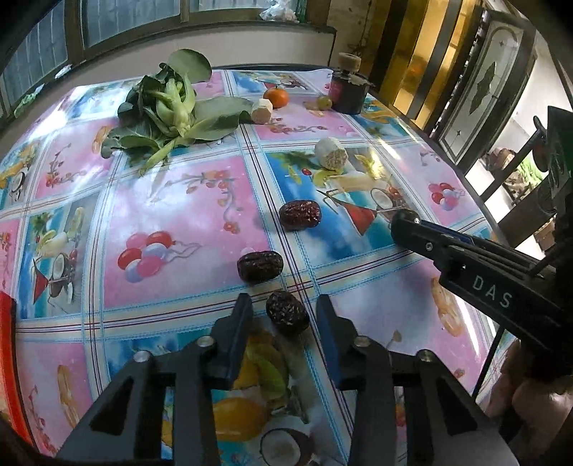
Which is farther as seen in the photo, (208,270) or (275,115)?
(275,115)

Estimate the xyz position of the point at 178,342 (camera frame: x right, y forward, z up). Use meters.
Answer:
(-0.057, 0.102, -0.055)

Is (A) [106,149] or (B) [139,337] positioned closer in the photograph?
(B) [139,337]

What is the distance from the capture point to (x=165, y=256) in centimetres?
12.6

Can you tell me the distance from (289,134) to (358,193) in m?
0.098

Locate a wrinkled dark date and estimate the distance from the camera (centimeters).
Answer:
(287, 312), 10.5 centimeters

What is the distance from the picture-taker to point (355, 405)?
9.3cm

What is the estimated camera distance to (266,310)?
0.111 meters

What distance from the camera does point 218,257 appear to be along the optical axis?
0.131 m

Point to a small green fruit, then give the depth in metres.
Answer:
(323,101), 0.243 metres

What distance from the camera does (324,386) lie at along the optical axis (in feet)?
0.323

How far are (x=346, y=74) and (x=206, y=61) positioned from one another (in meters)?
0.204

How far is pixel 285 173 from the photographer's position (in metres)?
0.175

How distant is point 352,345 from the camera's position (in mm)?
75

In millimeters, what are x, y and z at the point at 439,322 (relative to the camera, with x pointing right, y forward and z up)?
(110, 120, -57)

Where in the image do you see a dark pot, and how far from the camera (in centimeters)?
[347,90], 22.8 centimeters

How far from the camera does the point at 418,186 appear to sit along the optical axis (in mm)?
192

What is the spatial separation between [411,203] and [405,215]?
0.061 meters

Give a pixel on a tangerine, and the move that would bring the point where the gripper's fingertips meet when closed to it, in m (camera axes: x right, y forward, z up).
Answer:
[276,97], offset (-0.009, 0.097, 0.211)

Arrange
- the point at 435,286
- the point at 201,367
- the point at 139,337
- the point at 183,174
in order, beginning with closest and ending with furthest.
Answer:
the point at 201,367 < the point at 139,337 < the point at 435,286 < the point at 183,174

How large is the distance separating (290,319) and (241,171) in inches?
4.81
